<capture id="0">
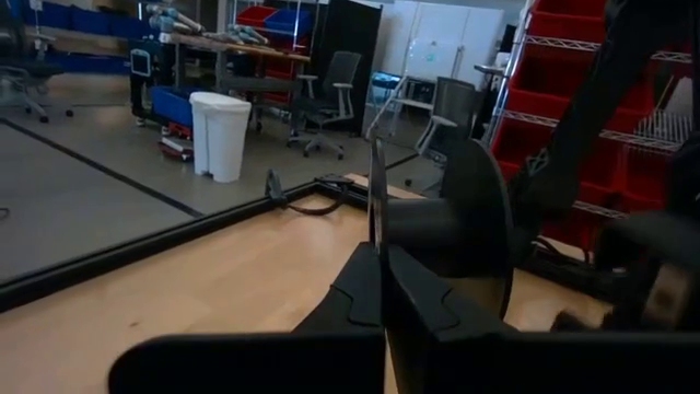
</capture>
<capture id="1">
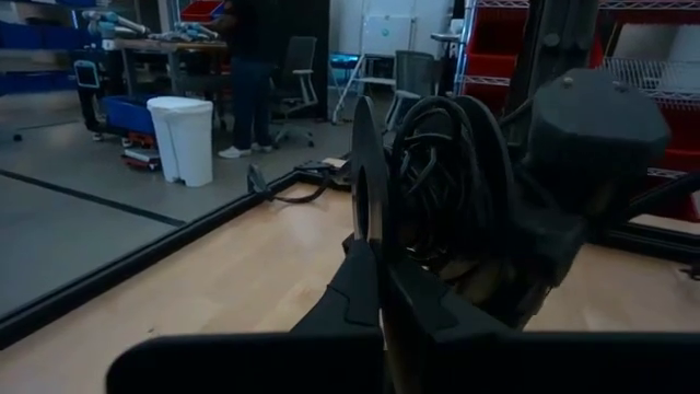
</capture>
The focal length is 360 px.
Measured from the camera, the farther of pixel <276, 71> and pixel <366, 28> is pixel <366, 28>.
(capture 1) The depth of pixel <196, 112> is two hundred fifty-four centimetres.
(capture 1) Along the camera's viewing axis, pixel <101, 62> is three hundred twenty-eight centimetres out.
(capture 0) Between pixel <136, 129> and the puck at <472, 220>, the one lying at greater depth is pixel <136, 129>.
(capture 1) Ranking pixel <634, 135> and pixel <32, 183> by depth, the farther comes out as pixel <32, 183>.
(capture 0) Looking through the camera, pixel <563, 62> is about one hundred fifty-seven centimetres away.
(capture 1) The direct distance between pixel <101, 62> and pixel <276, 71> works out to one hundred sixty-two centimetres.
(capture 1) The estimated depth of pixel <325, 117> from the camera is four hundred fifty-five centimetres.
